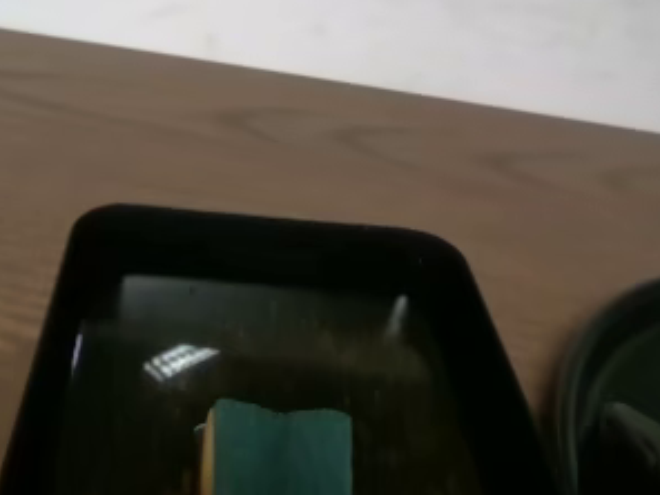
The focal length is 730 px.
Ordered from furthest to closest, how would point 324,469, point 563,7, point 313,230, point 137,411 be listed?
point 563,7 → point 313,230 → point 137,411 → point 324,469

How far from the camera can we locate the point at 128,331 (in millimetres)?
327

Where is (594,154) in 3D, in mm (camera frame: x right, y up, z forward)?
(204, 73, 572)

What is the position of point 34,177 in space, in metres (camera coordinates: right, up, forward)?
(-0.175, 0.041, 0.414)

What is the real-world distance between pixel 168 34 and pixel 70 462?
0.39 m

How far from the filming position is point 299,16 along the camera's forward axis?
557 mm

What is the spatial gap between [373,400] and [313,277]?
70mm

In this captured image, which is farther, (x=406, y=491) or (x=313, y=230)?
(x=313, y=230)

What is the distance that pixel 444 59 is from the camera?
58.0cm

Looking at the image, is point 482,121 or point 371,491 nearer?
point 371,491

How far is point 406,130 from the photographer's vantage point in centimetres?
54.7

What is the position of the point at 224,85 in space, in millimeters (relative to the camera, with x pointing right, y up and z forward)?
(-83, 126, 553)

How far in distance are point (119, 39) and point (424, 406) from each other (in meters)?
0.40

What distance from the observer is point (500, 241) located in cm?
44.8

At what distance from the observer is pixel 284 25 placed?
1.841 feet

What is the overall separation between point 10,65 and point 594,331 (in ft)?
1.44

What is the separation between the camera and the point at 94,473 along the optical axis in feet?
0.88

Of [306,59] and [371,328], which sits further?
[306,59]

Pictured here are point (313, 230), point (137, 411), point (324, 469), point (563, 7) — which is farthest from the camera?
point (563, 7)

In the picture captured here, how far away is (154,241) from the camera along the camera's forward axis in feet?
1.13

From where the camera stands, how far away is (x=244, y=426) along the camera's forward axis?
261 mm

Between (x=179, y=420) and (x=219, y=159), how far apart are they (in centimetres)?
21.4

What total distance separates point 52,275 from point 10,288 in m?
0.02
